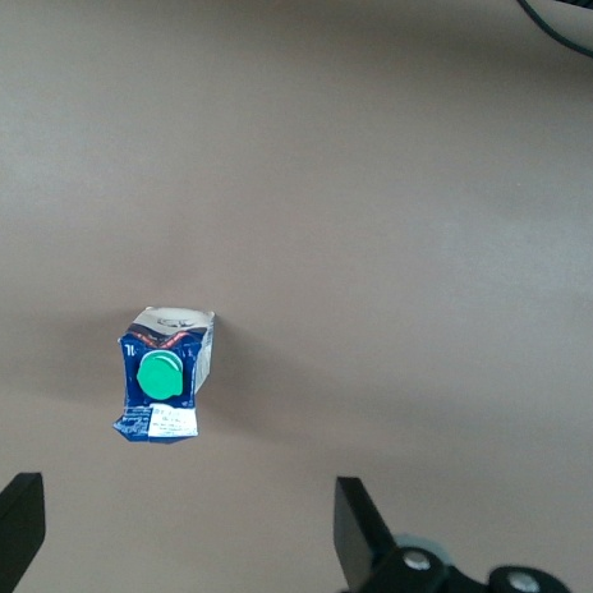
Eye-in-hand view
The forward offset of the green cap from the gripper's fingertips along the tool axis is 17.1 cm.
